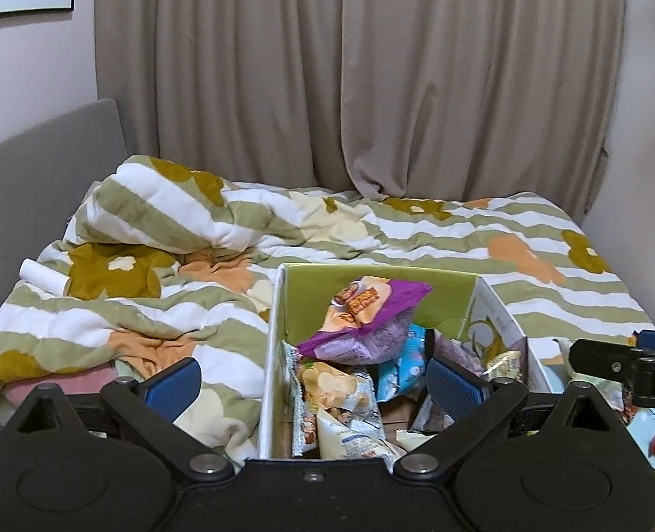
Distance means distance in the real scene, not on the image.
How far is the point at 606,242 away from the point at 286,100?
1484 mm

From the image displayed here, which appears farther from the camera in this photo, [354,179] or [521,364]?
[354,179]

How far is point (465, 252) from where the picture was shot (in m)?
1.037

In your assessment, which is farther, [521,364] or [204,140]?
[204,140]

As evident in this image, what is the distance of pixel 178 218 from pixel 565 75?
1.545 m

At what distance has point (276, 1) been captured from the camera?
1017 mm

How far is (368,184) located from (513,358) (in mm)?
1108

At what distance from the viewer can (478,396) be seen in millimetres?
99

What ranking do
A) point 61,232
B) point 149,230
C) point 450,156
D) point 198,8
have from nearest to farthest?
point 149,230 < point 61,232 < point 198,8 < point 450,156

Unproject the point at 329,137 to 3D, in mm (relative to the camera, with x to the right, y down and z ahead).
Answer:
(10, -487, 1300)

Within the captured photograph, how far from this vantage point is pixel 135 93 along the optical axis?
1.154m

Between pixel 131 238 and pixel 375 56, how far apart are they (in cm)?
98.3

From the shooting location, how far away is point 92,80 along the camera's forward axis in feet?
3.523

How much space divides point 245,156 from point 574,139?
4.843 feet

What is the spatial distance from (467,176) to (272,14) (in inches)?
40.34

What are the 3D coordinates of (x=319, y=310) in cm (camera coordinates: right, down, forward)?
(-0.9, 5.1, 41.1)

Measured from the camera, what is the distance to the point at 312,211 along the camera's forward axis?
101.8 centimetres

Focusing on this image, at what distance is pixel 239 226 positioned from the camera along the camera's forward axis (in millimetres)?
883

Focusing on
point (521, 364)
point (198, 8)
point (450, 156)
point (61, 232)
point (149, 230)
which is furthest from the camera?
point (450, 156)

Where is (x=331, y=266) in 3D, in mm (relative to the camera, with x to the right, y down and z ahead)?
(4, 1, 398)

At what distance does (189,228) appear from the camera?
0.802 metres

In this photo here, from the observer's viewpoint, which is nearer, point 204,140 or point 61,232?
point 61,232

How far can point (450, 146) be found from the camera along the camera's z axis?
1305 mm
